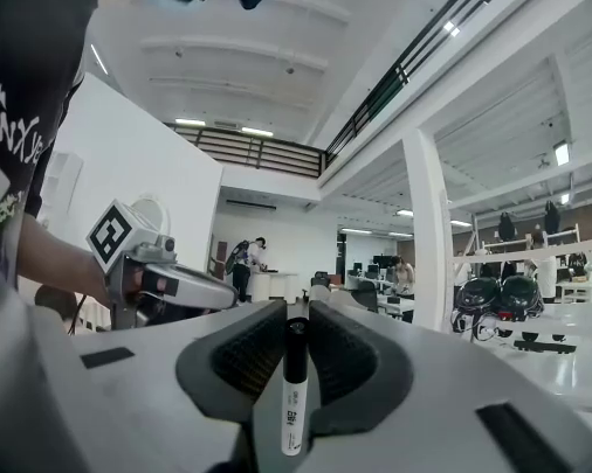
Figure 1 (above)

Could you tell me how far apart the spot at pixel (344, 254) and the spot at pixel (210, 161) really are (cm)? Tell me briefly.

The distance is about 500 centimeters.

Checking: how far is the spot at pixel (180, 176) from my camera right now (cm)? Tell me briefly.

Depth: 163 centimeters.

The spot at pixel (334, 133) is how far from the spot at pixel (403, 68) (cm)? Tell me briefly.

412 centimeters or so.

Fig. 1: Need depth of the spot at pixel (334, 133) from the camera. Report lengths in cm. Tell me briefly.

About 533 centimeters.

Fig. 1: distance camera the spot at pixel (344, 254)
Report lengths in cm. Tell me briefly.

Depth: 580 centimeters.

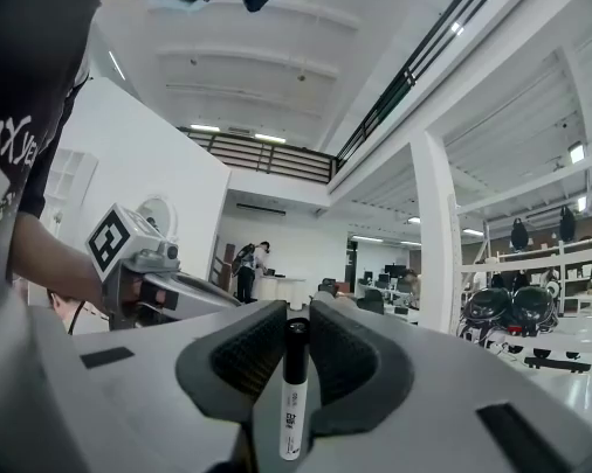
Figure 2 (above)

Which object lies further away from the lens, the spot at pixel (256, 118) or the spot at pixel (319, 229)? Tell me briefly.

The spot at pixel (256, 118) is farther.

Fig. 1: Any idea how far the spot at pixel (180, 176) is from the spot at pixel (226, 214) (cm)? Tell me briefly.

Best guess: 280 centimeters.

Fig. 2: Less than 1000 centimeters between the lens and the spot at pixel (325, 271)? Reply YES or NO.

YES

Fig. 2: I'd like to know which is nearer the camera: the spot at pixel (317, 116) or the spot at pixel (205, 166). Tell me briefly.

The spot at pixel (205, 166) is closer to the camera.

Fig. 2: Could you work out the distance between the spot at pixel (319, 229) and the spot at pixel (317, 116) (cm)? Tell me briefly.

Estimated: 403 centimeters.

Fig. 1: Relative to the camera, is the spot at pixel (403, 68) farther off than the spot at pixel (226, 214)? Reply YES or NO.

NO

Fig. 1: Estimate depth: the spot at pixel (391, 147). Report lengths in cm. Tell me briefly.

It's about 167 centimeters away.

